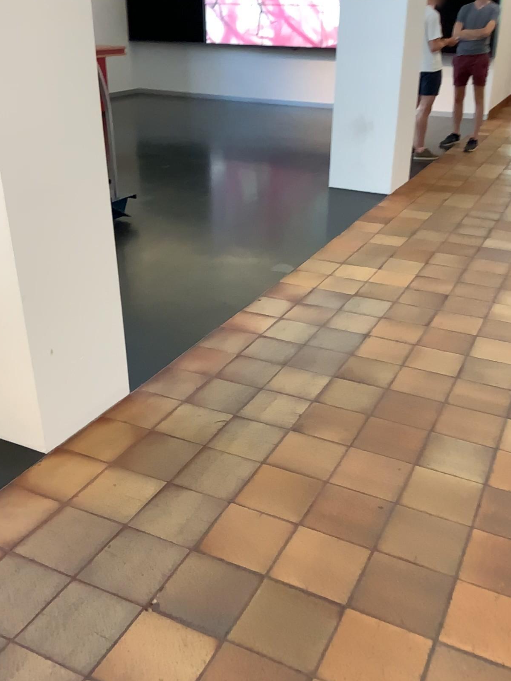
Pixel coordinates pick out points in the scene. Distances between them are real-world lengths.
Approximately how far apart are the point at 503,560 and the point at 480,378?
1.17 meters

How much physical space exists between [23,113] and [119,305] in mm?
1638

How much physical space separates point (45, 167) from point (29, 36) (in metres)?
0.40

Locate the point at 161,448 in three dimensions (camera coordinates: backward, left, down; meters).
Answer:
(-2.60, 0.36, 0.41)

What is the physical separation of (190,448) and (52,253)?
2.86ft

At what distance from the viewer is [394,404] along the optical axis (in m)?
2.89

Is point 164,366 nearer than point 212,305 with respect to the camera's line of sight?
Yes

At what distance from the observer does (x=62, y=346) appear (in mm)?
2542

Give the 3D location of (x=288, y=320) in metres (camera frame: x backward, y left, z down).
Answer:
(-3.66, -0.18, -0.10)

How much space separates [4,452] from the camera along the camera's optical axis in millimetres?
2577

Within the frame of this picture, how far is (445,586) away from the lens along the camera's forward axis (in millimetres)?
1981

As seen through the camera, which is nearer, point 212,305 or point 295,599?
point 295,599

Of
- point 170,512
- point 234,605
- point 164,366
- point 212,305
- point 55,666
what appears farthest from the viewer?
point 212,305

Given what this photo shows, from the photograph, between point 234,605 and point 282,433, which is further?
point 282,433

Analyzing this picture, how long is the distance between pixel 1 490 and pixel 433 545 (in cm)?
146

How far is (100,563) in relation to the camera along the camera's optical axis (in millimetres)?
2055

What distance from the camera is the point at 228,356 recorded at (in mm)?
3286

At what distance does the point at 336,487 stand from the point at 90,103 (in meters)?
1.60

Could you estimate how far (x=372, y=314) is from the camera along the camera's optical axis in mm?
3735

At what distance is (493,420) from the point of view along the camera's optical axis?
110 inches

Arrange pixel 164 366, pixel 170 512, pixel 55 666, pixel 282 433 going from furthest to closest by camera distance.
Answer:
pixel 164 366 → pixel 282 433 → pixel 170 512 → pixel 55 666

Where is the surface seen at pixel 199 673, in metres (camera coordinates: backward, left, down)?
(-1.72, 0.14, 0.84)

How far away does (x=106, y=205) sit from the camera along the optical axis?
2620mm
